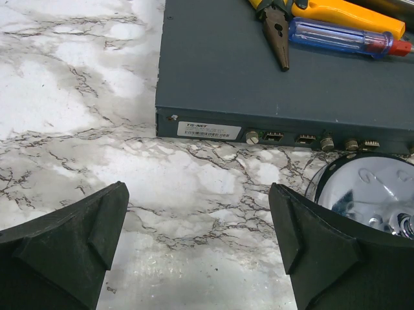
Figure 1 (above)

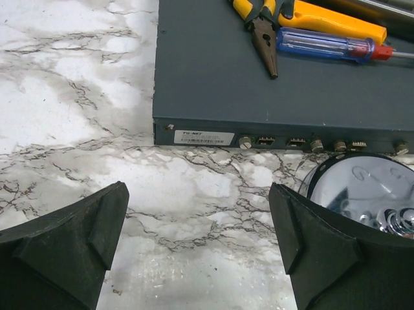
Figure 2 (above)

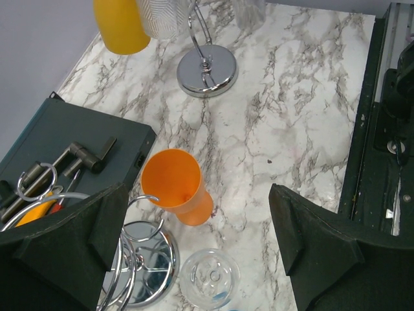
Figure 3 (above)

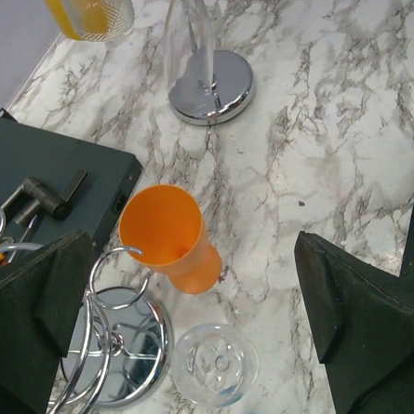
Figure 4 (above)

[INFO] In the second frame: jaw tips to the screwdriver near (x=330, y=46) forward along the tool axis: 15.7 centimeters
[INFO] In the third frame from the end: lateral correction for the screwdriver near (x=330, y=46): right
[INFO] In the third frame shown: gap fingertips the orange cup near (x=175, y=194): 27.8 centimeters
